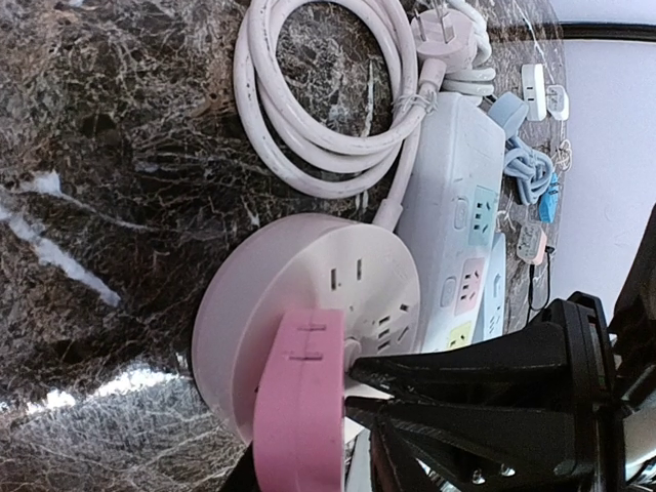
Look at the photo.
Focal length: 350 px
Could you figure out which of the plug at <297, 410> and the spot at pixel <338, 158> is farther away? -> The spot at pixel <338, 158>
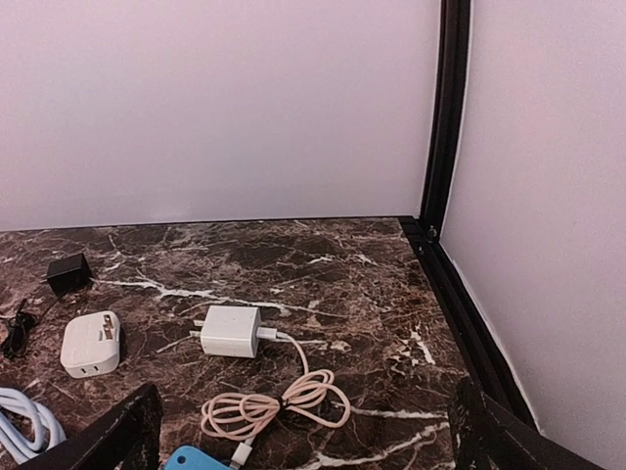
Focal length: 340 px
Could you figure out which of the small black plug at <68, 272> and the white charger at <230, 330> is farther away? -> The small black plug
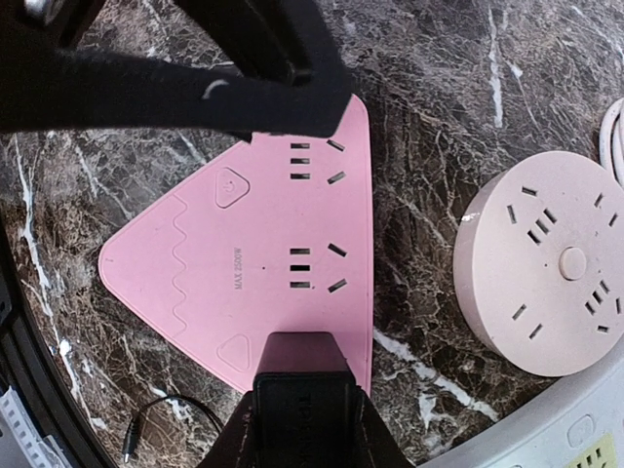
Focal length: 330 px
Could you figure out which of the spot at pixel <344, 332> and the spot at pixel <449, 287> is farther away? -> The spot at pixel <449, 287>
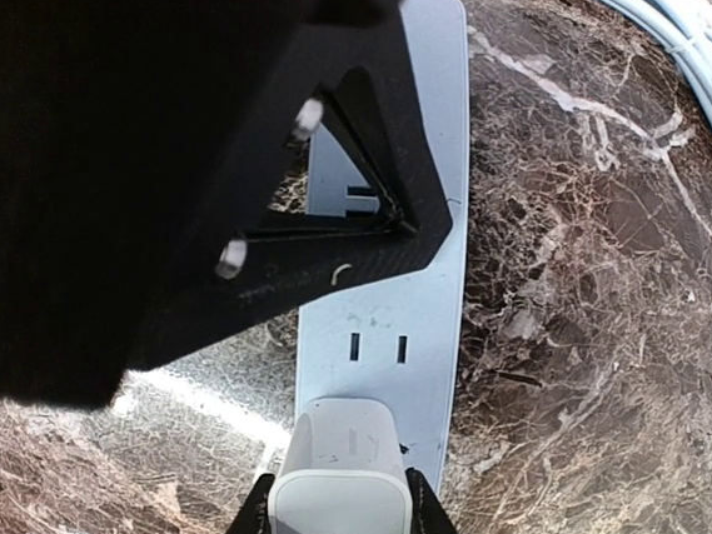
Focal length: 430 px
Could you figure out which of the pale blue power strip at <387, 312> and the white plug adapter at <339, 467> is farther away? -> The pale blue power strip
